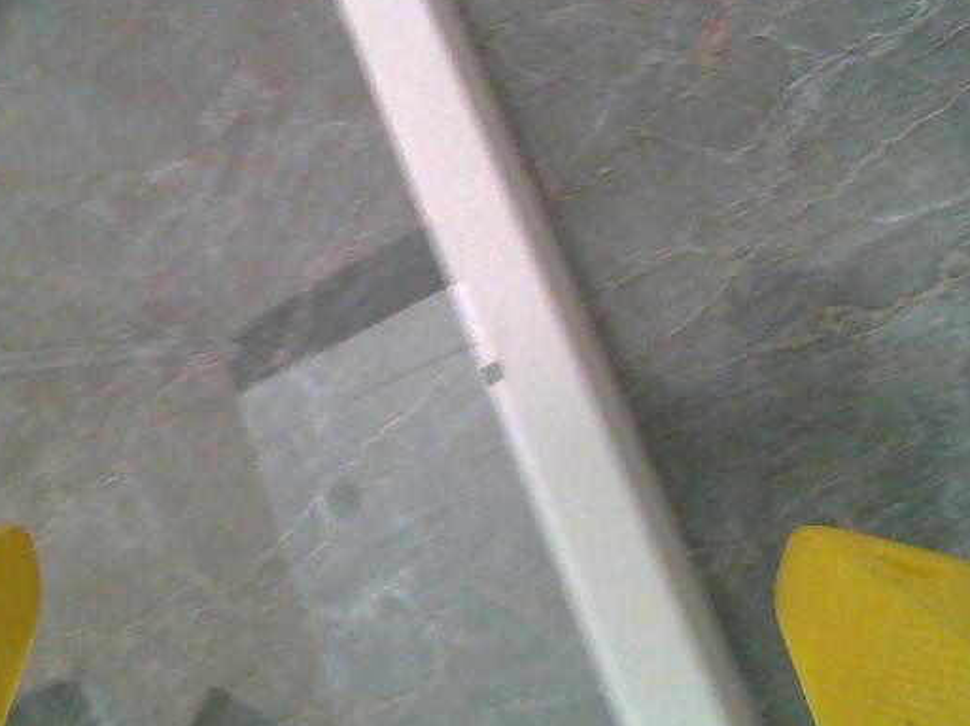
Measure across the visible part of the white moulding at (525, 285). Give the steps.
True size ≈ 2.9 cm
Opposite edges: (462, 312), (565, 269)
Size in the image = √((565 − 462)² + (312 − 269)²) = 112 px
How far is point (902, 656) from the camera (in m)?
0.072
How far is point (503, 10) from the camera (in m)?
0.193
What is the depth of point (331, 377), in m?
0.214
